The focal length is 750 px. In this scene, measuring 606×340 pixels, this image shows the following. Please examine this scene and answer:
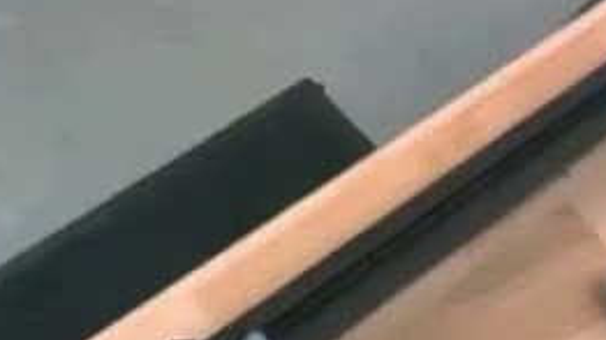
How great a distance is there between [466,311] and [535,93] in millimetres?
82

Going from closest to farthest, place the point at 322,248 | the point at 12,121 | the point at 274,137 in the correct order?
the point at 322,248 → the point at 274,137 → the point at 12,121

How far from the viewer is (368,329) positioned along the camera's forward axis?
233 millimetres

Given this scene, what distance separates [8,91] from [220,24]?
394mm

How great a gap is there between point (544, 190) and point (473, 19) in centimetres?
125.8

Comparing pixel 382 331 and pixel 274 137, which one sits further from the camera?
pixel 274 137

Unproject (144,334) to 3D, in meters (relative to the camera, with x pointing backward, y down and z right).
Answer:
(-0.207, 0.047, -0.045)

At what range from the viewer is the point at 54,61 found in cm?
125.5

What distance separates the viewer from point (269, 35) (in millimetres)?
1372

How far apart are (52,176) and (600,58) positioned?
99.5cm

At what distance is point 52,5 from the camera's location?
4.290 feet

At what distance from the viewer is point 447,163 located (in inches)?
10.07

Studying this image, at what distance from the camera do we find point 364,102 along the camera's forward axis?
1.343 m

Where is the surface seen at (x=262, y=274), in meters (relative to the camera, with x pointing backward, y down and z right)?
(-0.223, 0.031, -0.012)

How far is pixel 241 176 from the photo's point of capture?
61.6 cm

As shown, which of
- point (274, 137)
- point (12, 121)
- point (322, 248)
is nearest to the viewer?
point (322, 248)

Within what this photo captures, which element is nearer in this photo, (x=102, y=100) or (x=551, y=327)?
(x=551, y=327)

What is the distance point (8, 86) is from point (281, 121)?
2.421 feet

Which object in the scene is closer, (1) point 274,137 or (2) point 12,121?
(1) point 274,137

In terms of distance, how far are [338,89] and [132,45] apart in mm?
364

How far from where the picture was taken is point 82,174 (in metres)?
1.164

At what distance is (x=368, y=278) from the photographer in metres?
0.234

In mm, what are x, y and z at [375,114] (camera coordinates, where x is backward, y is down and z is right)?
(-1337, -91, 116)
